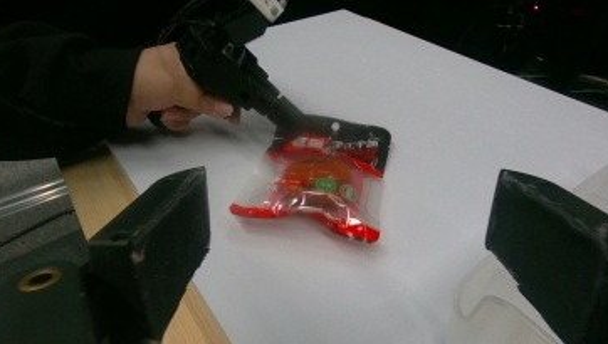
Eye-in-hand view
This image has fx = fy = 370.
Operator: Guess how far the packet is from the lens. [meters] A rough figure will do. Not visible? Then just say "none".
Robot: Around 0.30 m
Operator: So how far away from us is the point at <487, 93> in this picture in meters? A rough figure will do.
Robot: Around 0.47 m
